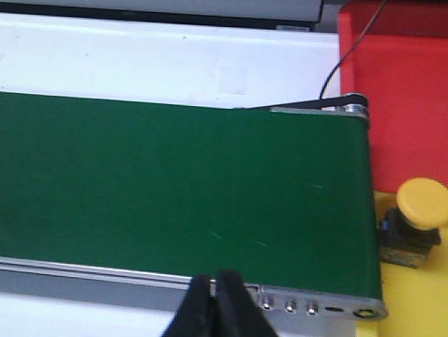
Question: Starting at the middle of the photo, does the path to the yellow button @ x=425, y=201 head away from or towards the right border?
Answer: towards

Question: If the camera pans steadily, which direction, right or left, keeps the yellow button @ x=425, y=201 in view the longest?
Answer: right

